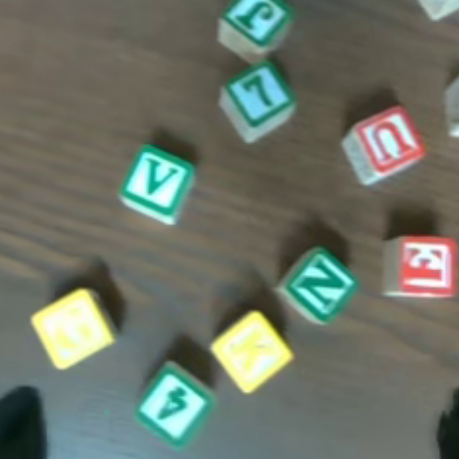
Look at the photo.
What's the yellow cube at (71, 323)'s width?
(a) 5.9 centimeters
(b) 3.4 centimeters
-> (b) 3.4 centimeters
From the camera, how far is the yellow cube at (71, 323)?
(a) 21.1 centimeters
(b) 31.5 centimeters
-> (b) 31.5 centimeters
